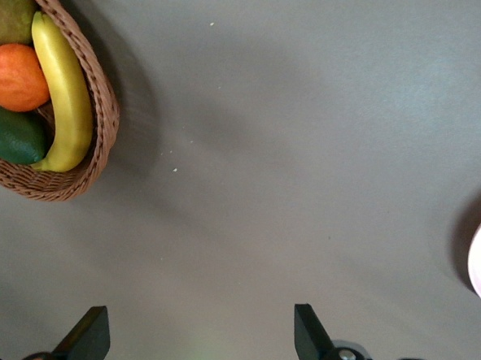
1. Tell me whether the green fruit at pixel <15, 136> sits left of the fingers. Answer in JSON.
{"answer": true}
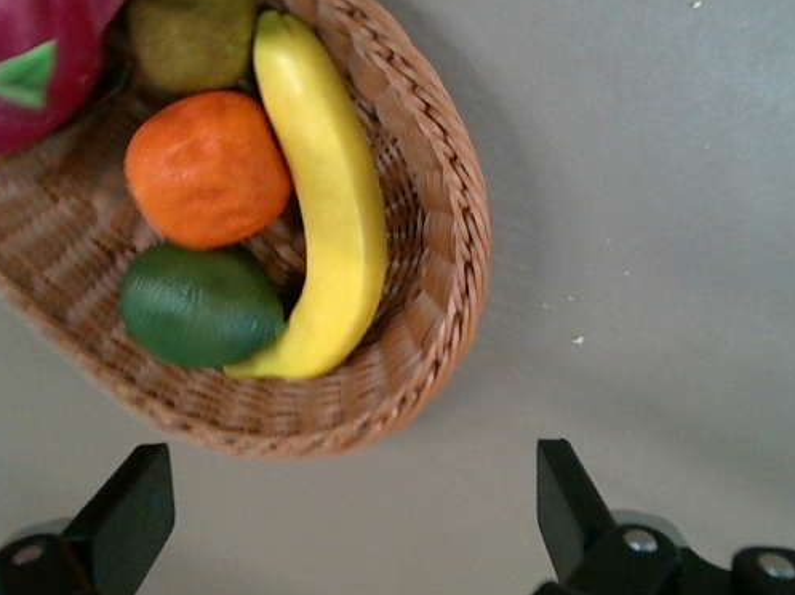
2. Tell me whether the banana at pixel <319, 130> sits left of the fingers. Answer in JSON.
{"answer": true}
